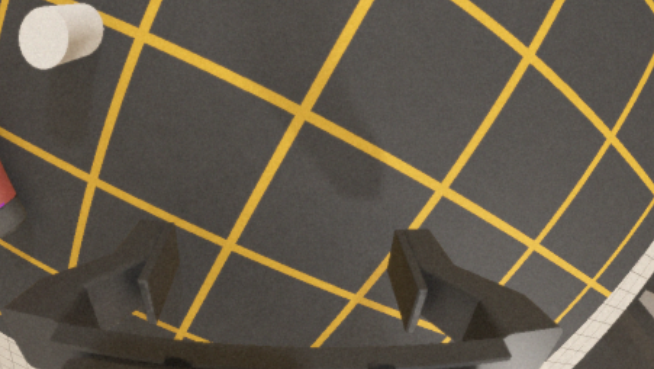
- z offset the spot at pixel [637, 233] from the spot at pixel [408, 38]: 3.9 centimetres.
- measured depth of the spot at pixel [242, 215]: 11.7 centimetres.
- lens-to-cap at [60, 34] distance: 7.1 centimetres.
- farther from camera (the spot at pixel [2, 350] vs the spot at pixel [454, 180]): The spot at pixel [2, 350].
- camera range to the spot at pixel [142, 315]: 13.3 centimetres.
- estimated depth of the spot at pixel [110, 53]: 9.2 centimetres.
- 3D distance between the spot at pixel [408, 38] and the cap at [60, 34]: 8.6 centimetres.
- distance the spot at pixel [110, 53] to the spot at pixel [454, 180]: 10.7 centimetres.
